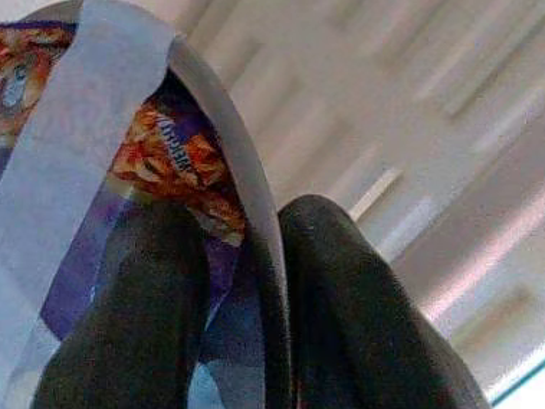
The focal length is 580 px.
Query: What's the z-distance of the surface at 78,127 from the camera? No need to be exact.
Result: 11 centimeters
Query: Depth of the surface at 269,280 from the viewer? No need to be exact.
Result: 8 centimeters
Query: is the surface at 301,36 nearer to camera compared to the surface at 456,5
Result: nope
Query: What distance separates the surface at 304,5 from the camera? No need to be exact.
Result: 27 centimeters
